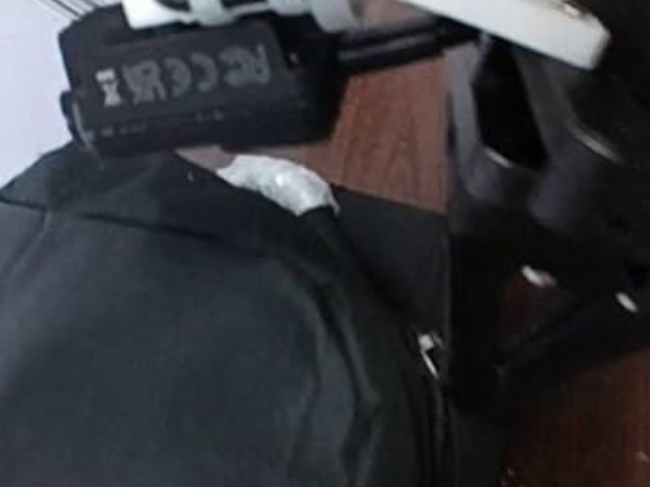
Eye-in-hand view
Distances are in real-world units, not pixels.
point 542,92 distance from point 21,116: 66.8 cm
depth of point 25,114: 63.1 cm
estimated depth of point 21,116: 62.8 cm
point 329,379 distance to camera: 14.7 cm
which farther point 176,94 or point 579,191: point 176,94
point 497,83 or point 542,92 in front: point 542,92
